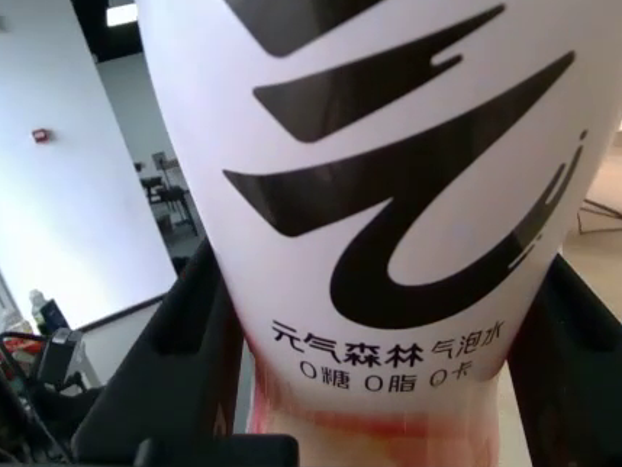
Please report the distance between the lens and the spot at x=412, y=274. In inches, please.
2.6 in
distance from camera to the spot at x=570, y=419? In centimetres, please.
7.1 cm
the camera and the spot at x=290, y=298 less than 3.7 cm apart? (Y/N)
N
